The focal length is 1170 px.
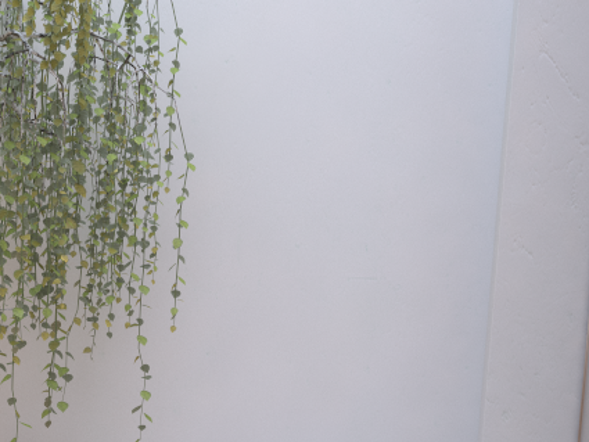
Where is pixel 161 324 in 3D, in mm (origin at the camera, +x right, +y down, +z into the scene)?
(-389, 320, 3687)

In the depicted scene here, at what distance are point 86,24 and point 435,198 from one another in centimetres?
119

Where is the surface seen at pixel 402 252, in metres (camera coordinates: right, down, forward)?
(0.33, 0.10, 3.63)

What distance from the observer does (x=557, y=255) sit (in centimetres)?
340

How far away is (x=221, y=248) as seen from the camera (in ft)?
12.1

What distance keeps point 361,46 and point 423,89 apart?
227 mm

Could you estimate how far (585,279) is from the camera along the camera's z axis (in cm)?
339

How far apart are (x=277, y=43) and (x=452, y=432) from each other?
1.31 meters

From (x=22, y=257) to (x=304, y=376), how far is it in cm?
110

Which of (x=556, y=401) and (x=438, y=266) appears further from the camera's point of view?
(x=438, y=266)

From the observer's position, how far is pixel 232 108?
3688mm

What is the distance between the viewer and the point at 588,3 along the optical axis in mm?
3414

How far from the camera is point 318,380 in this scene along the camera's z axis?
364 cm

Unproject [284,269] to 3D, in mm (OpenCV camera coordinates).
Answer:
(-26, 150, 3659)

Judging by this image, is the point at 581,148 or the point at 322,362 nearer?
the point at 581,148

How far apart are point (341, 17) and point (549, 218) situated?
89 cm

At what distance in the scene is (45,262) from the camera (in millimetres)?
3721

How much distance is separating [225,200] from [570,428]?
1.26m

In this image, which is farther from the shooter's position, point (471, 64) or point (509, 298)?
point (471, 64)

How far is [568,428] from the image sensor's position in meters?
3.38

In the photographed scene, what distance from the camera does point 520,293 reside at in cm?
341
